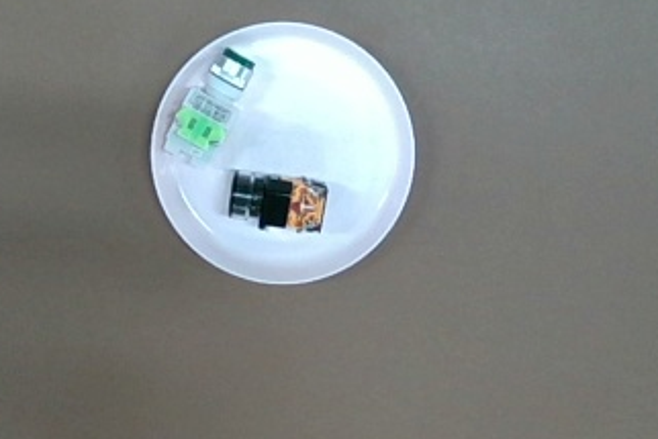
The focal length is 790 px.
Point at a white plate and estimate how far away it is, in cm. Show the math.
Position in the image: (325, 117)
Edge pixels: (152, 153), (413, 153)
Size in pixels = 413 - 152 = 261 px
Actual size: about 18.4 cm
Distance = focal length * actual size / size in pixels = 790 * 18.4 / 261 = 55.7 cm
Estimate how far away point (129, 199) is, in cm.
57.9
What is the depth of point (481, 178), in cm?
56.5
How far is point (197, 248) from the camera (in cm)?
56.7
